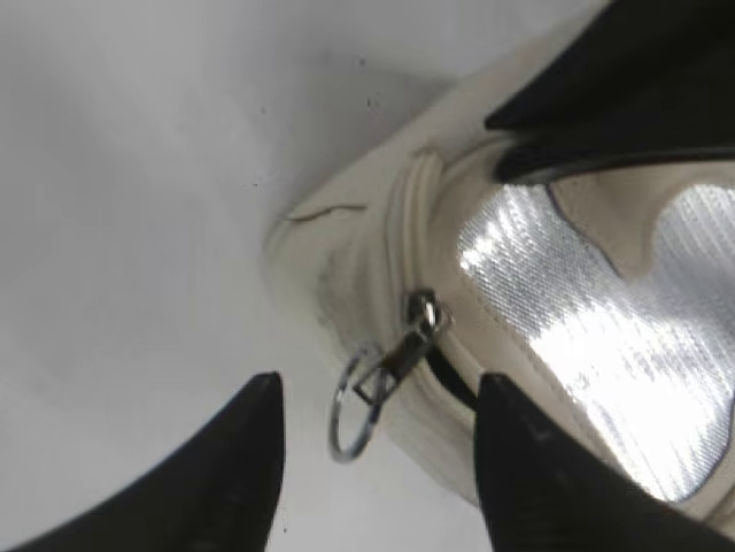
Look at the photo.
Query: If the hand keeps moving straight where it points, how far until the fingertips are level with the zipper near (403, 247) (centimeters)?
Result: 2cm
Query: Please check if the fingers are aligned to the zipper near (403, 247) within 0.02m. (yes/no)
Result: no
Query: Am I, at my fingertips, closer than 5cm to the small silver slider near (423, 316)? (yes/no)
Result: yes
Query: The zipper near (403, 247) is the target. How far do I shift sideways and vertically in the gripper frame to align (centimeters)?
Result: right: 1cm, up: 3cm
